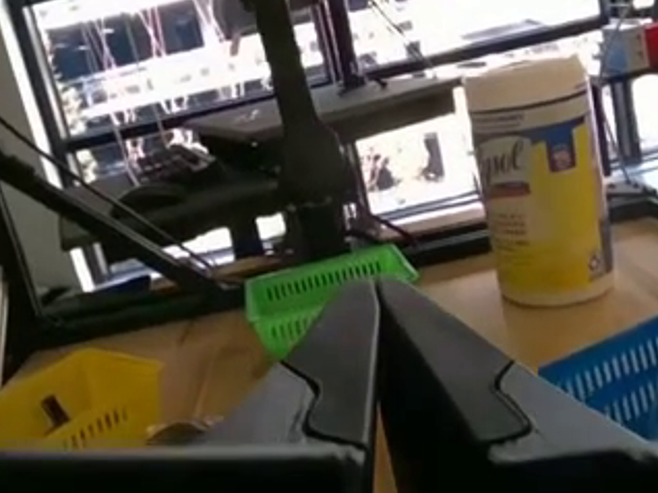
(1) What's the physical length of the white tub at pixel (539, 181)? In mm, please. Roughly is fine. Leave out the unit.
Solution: 213
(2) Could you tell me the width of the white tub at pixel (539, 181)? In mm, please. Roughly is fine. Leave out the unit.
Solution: 103
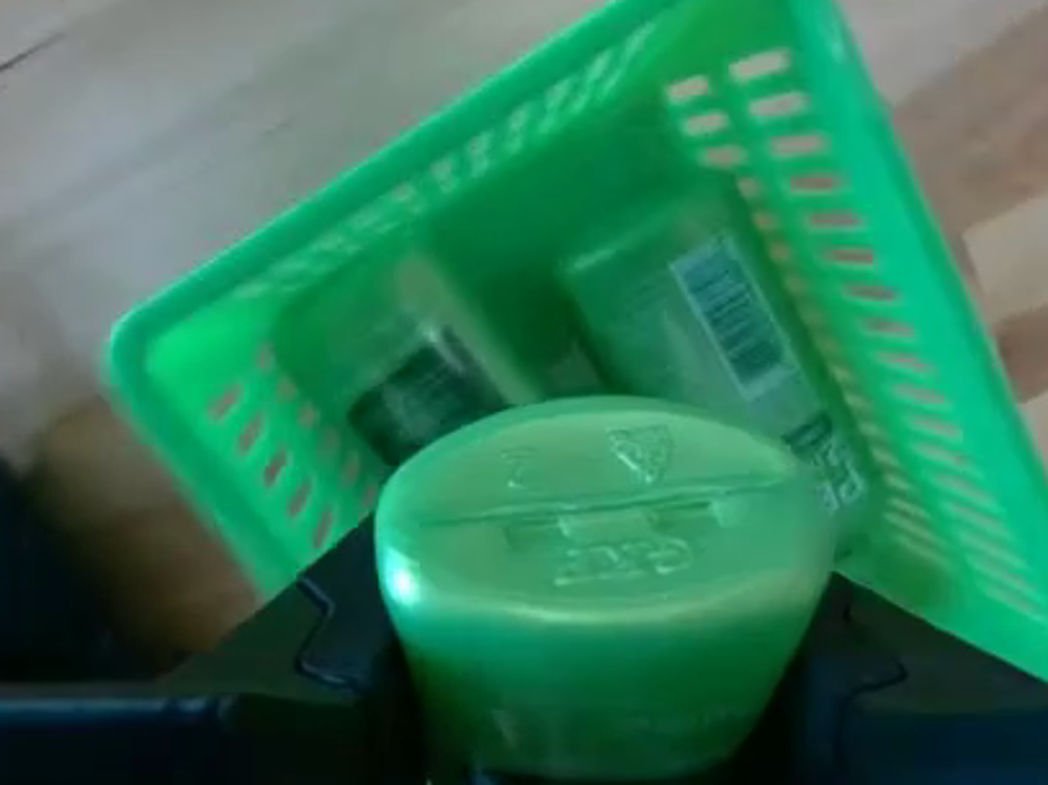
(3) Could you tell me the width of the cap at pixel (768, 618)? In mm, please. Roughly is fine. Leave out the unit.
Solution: 34
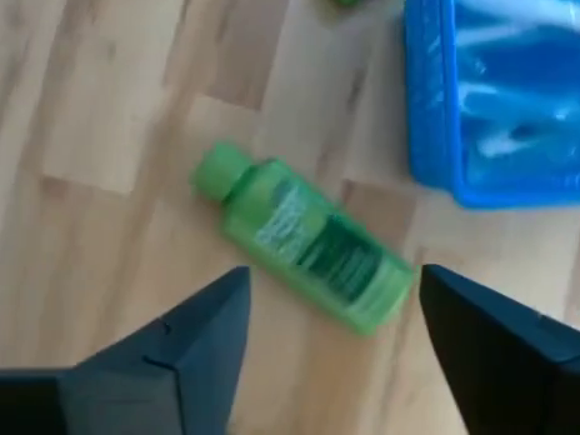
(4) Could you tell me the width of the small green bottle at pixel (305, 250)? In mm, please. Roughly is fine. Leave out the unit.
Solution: 38
